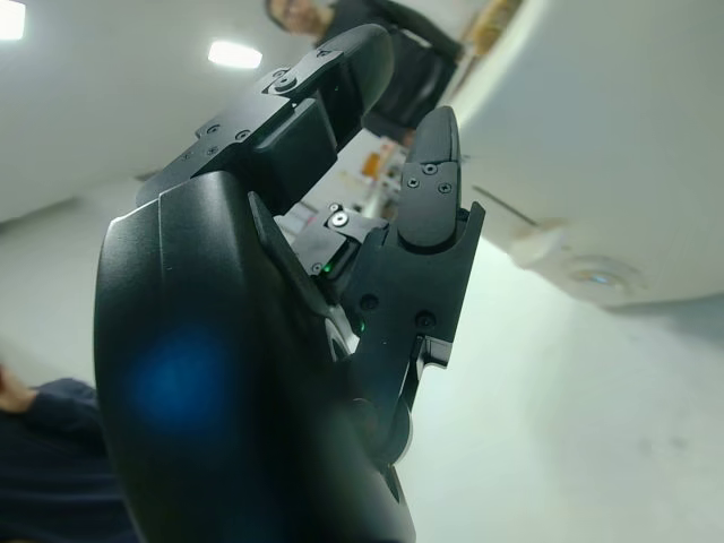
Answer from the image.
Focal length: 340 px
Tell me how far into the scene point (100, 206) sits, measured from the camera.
2.45m.
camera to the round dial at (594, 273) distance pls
0.18m.
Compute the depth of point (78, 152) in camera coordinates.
2.29m.
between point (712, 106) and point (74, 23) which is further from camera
Point (74, 23).
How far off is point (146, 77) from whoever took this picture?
2.30m.
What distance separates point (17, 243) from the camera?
2.17m.
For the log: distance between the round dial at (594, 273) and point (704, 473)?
0.10m.
